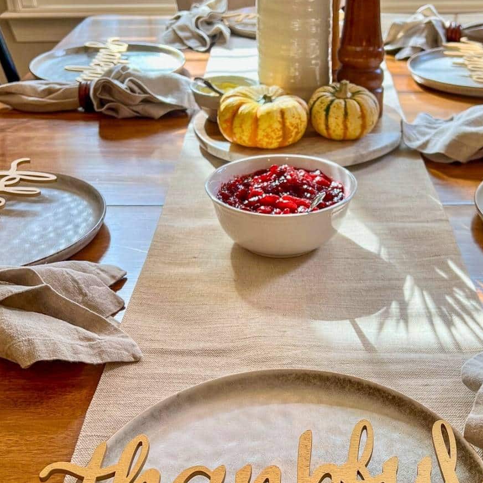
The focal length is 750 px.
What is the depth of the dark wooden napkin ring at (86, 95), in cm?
130.3
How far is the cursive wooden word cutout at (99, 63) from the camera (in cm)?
155.1
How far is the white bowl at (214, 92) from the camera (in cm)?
121.7
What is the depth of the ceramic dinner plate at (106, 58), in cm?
157.4
